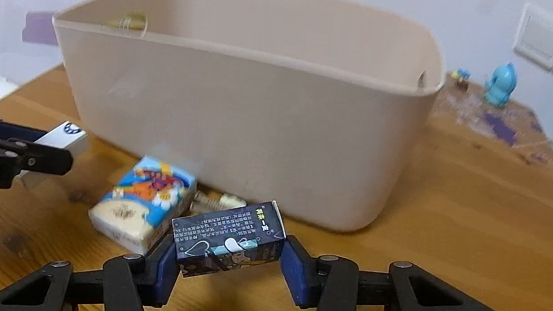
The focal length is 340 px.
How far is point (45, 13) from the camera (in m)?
0.715
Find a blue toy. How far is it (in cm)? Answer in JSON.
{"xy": [503, 79], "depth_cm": 37.3}
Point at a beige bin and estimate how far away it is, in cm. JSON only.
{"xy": [292, 97], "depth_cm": 15.9}
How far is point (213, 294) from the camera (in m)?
0.187
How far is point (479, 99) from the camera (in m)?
0.408
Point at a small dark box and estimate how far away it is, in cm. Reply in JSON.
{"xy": [230, 239], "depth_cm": 13.2}
